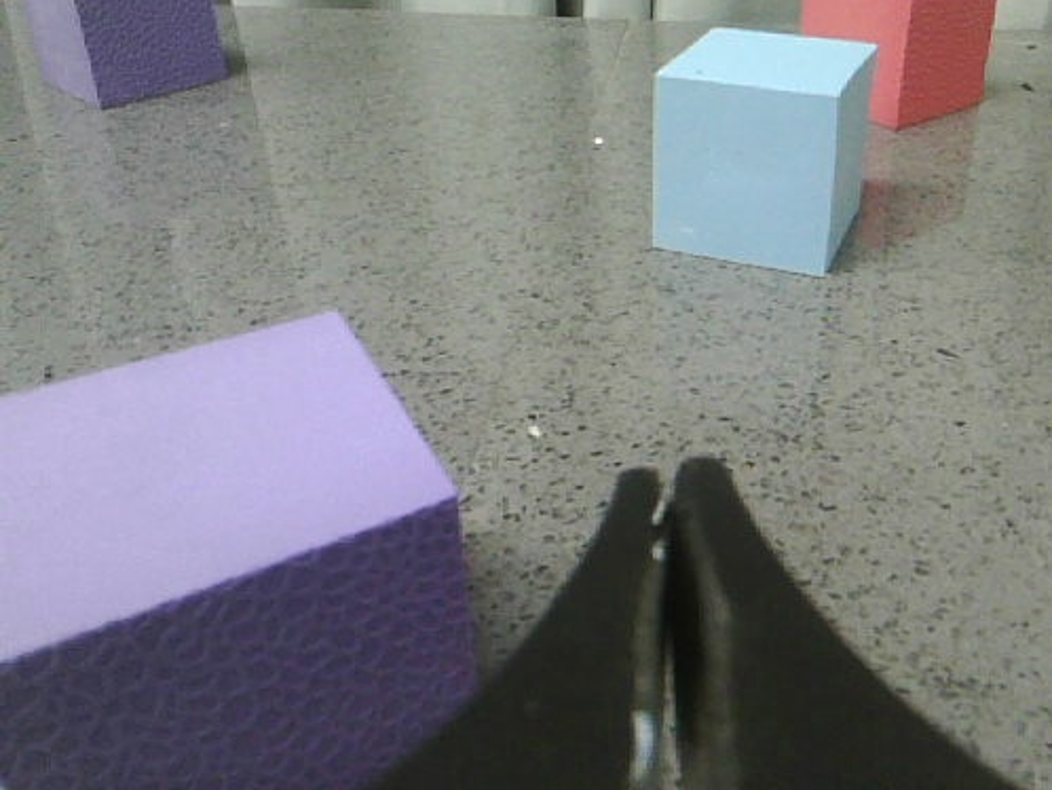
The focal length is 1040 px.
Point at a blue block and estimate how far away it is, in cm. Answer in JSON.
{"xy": [757, 113], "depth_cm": 31.8}
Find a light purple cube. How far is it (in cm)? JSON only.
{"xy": [119, 9], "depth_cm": 45.3}
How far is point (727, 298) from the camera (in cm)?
32.0
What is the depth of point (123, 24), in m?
0.455
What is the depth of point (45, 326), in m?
0.300
